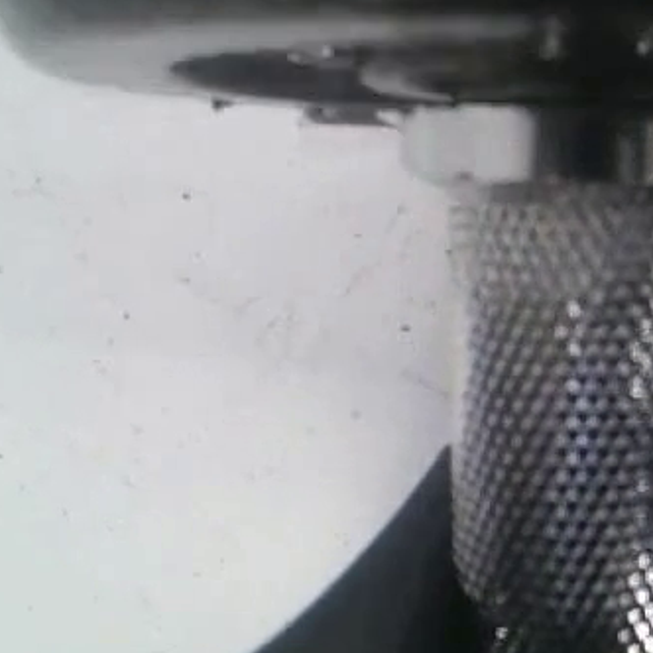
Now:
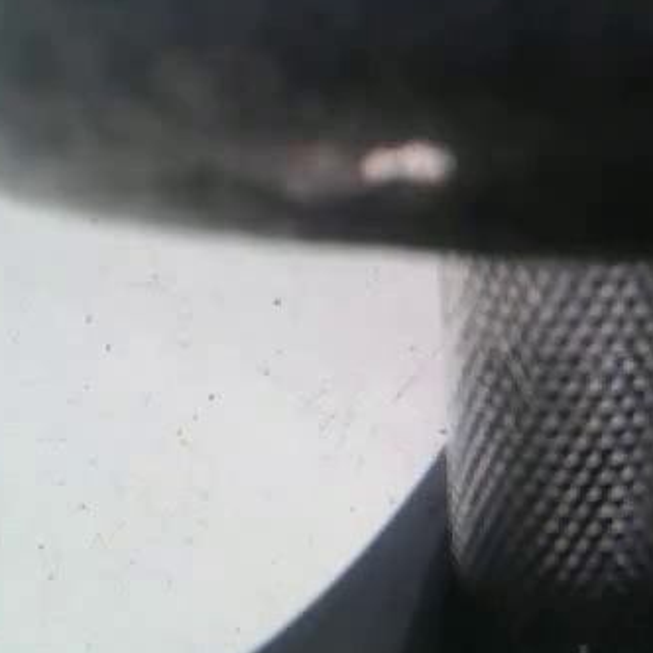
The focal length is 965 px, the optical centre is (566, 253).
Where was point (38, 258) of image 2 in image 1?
out of view
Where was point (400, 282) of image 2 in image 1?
[329, 155]
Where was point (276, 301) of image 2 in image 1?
[184, 195]
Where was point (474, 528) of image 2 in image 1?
moved
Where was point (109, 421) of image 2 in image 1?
[12, 357]
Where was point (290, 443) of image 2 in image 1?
[225, 361]
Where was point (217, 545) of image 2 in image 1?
[158, 487]
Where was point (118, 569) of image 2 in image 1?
[51, 524]
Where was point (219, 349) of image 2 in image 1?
[125, 259]
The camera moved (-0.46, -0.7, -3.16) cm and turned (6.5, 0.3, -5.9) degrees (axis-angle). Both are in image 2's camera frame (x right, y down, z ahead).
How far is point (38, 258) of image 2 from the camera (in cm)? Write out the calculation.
Same point in image 1: out of view, so can't triangulate
Depth ≈ 18.8 cm
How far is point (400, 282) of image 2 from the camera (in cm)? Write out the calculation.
Same point in image 1: (329, 155)
Lens distortion: small
Corrected for the turn = (329, 155) rotated by (-6.5, -0.3, 5.9) degrees = (331, 241)
Shift in x = 331 − 400 = -69 px
Pixels from centre = 331 − 566 = -235 px
Depth = (focal length × move right − pixels from centre × move ahead) / shift = (965 × (-0.46) − (-235) × (-3.16)) / (-69) = (-443.9 − 742.6) / (-69) = -1186.5 / (-69) = 17.2 cm
